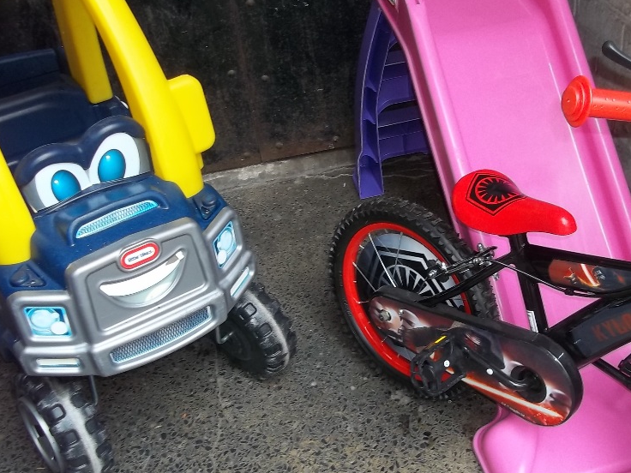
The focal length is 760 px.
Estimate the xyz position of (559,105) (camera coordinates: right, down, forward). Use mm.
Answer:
(657, -352, 2002)

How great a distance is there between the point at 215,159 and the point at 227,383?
3.45 ft

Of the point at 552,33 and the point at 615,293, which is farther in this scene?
the point at 552,33

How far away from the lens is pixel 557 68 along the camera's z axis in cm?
201

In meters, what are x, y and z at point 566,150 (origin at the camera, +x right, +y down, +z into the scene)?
(0.66, -0.23, 1.95)

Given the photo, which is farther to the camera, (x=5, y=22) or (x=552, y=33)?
(x=5, y=22)

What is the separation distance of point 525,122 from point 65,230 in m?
1.18

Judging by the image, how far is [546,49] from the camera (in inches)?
79.8

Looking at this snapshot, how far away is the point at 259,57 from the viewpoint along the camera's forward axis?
2.69 metres

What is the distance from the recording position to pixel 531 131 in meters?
1.97

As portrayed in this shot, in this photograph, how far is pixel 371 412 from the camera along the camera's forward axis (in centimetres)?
199

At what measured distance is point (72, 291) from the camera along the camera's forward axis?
5.16 ft

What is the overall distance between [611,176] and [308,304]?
98 centimetres

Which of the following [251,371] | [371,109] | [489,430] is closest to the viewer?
[489,430]

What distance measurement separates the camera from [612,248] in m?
1.89

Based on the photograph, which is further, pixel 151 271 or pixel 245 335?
pixel 245 335

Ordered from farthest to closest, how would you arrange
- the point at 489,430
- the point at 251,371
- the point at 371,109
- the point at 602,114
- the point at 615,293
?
the point at 371,109 > the point at 251,371 > the point at 489,430 > the point at 615,293 > the point at 602,114

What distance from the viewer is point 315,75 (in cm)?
277

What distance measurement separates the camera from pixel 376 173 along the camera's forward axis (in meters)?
2.73

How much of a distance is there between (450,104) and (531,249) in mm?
552

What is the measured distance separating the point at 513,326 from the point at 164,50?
5.28ft

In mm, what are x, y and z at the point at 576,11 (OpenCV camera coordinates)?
(791, -683, 2250)

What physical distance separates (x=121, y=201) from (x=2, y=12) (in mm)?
1141
